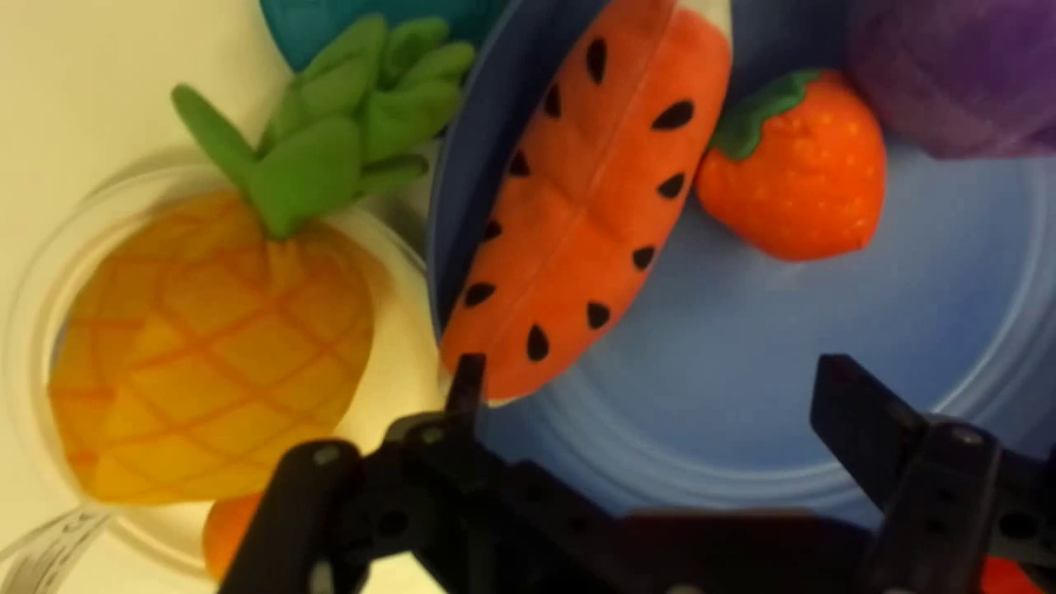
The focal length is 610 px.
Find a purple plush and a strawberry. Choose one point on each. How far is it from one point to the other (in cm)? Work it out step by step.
Purple plush: at (949, 75), depth ≈ 15.6 cm
Strawberry: at (797, 173), depth ≈ 17.1 cm
Difference in the image plane ≈ 3.9 cm
Depth difference = 17.1 − 15.6 = 1.5 cm
Distance = √(difference in the image plane² + depth difference²) = √(3.9² + 1.5²) = 4.2 cm
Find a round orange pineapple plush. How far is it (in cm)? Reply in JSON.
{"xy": [223, 355], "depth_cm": 15.5}
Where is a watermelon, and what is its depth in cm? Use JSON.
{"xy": [594, 190], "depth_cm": 17.0}
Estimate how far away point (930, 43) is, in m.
0.154
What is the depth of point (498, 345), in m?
0.178
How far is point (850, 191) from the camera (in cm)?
17.2
